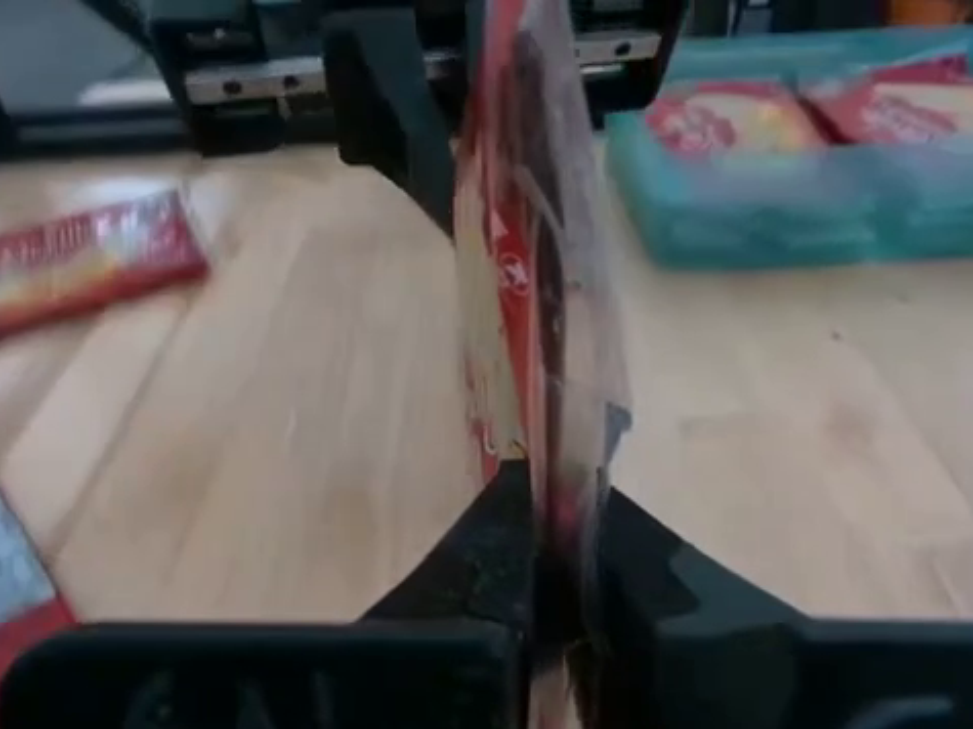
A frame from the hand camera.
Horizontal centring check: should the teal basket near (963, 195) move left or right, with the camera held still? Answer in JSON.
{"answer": "left"}

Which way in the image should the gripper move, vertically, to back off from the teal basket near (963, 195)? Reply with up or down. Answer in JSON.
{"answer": "down"}

